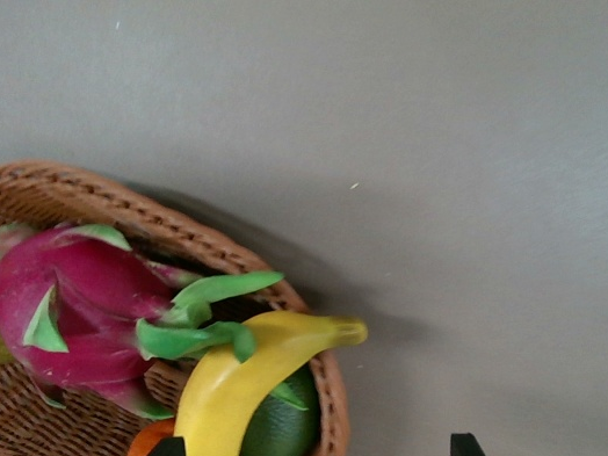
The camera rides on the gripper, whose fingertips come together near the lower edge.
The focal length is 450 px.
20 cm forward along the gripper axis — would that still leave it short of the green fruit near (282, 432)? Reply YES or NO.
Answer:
NO.
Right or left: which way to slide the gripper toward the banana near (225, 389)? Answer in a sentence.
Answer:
Relative to the gripper, the banana near (225, 389) is on the left.
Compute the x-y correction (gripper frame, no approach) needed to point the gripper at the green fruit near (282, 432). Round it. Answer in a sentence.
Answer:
To line the gripper up with the green fruit near (282, 432) in its own frame, it should move 3 cm left and 5 cm down.
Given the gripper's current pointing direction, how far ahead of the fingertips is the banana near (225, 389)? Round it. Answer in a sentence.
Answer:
Only counting the approach direction, the banana near (225, 389) is forward of the fingertip plane by 7 cm.
